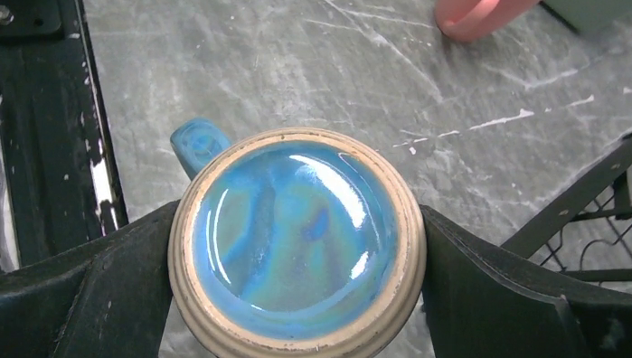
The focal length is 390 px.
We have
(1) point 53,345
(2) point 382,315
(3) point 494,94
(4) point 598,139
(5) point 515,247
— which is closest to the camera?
(1) point 53,345

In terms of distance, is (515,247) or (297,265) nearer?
(297,265)

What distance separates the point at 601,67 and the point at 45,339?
0.637 metres

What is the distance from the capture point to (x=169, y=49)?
12.76 inches

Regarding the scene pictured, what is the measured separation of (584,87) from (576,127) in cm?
6.6

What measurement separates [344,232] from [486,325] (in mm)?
52

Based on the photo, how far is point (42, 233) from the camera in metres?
0.264

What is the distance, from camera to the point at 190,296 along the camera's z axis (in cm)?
11.5

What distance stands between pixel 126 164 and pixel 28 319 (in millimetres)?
248

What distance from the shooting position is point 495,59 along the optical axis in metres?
0.446

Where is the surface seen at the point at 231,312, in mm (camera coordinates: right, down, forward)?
(-24, 38, 113)

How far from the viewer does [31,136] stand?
275 millimetres

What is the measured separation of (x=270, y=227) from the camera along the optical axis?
0.420 ft

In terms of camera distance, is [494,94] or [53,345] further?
[494,94]

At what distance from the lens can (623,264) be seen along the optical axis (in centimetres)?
40.4

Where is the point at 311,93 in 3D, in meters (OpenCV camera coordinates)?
(-0.004, -0.079, 0.358)

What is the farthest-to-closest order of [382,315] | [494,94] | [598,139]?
[598,139], [494,94], [382,315]

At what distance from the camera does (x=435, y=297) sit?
0.388ft

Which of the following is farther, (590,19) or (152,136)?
(590,19)

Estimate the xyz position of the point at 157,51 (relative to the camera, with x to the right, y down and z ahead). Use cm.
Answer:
(-13.2, -10.6, 32.1)

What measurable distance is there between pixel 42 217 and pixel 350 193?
240 mm

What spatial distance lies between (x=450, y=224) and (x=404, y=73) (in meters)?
0.310

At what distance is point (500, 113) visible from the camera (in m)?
0.429
